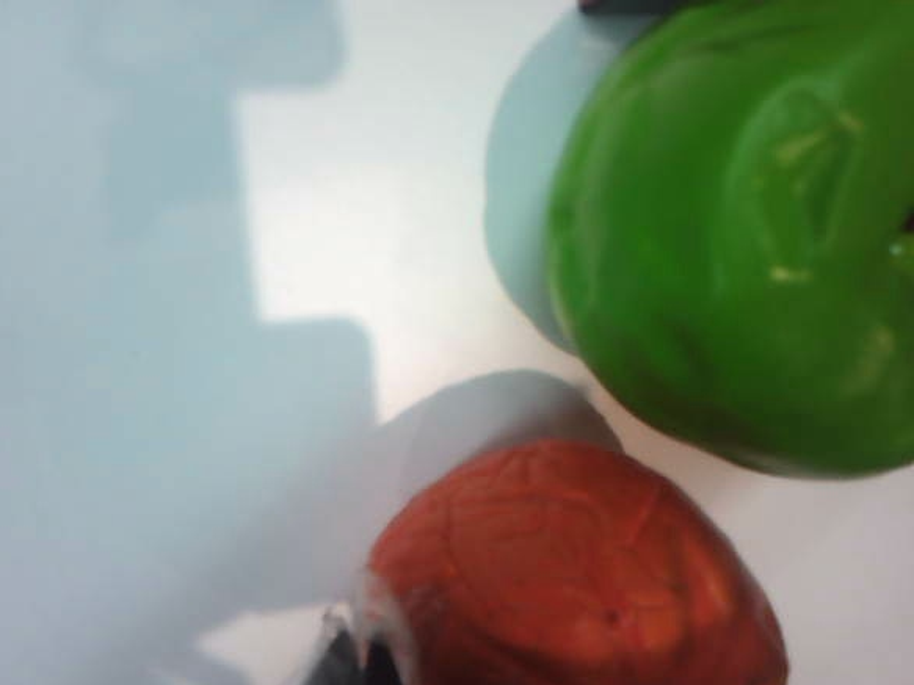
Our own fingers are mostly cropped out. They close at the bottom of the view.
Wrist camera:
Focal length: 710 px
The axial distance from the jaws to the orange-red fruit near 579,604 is 1.4 cm.
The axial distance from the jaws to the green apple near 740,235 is 1.9 cm.
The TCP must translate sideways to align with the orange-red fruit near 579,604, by 3.2 cm right.
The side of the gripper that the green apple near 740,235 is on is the right.
